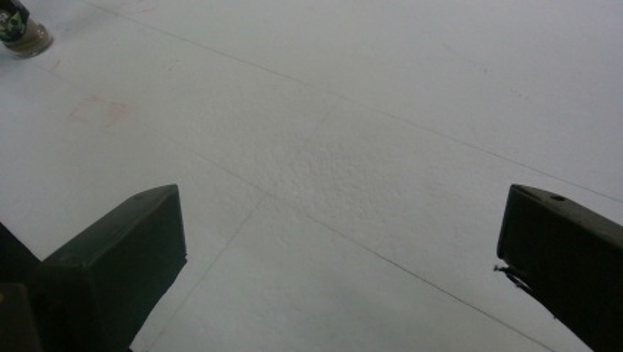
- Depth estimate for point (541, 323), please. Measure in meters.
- Maybe 0.148 meters.
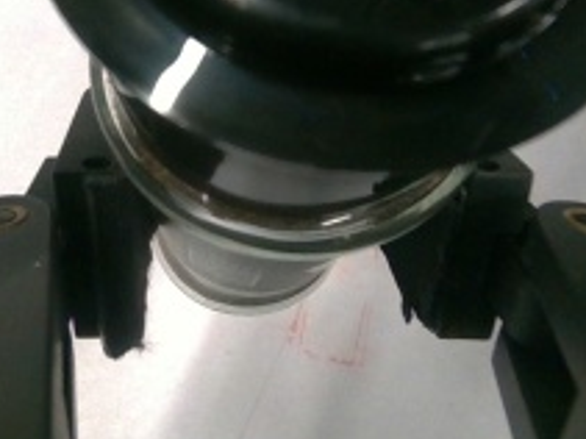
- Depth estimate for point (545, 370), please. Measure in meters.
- Maybe 0.082 meters.
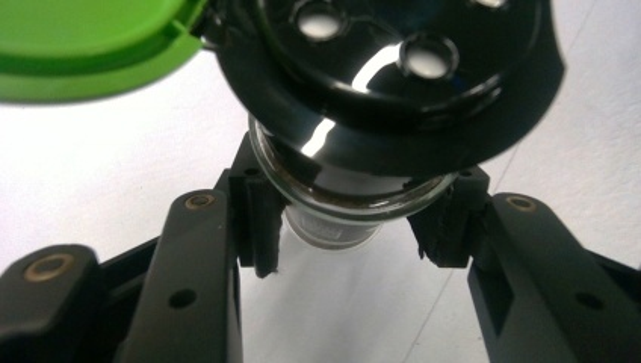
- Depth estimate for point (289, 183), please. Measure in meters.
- Maybe 0.084 meters.
